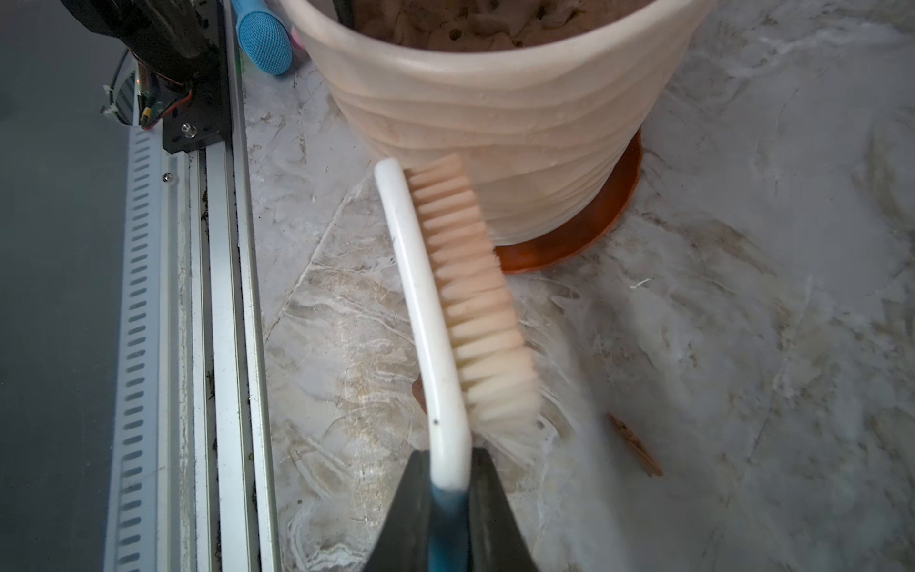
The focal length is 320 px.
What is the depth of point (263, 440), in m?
0.249
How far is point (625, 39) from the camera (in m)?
0.098
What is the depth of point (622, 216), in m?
0.261
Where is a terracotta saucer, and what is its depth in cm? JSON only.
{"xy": [594, 218], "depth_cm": 24.7}
